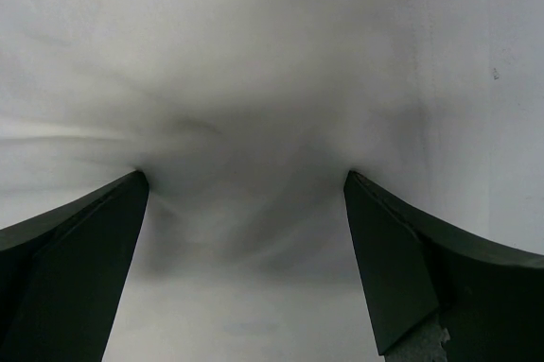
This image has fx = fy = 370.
### I need the approach-axis distance from the fingertips to the white t-shirt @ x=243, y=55.
0.022 m.

